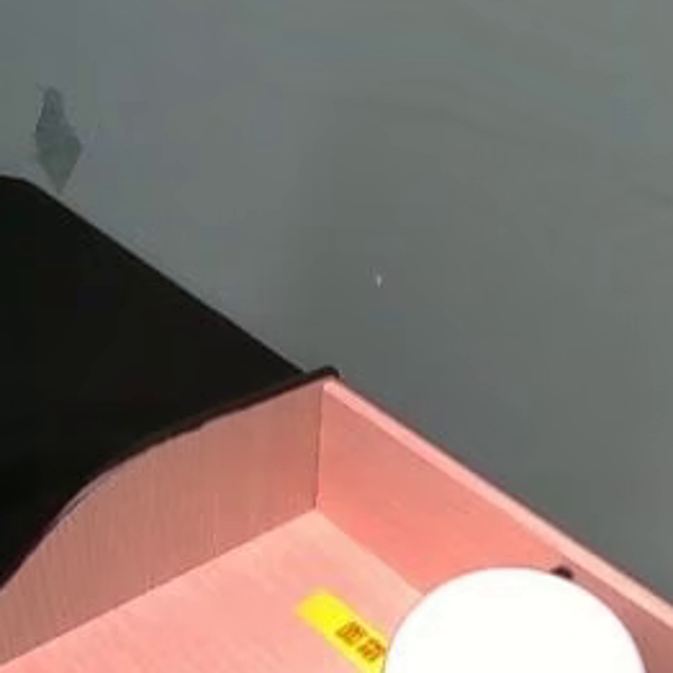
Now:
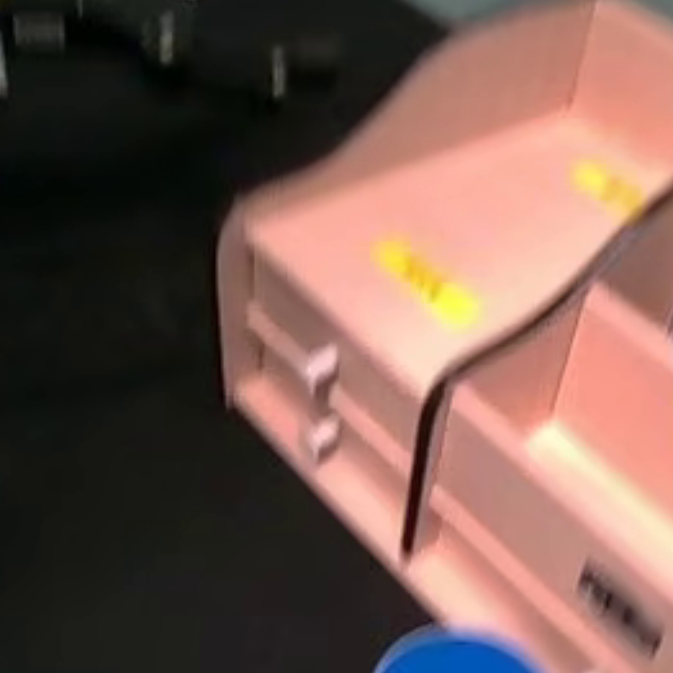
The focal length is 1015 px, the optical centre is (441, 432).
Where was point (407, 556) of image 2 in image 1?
out of view
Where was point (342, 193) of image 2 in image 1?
out of view
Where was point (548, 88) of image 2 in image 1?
[278, 492]
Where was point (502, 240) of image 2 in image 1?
out of view
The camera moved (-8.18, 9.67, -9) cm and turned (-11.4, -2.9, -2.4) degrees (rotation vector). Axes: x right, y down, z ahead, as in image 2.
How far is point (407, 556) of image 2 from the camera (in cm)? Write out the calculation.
Same point in image 1: out of view, so can't triangulate
Depth ≈ 36.2 cm
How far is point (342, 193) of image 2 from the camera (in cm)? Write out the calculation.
Same point in image 1: out of view, so can't triangulate
Depth ≈ 38.3 cm
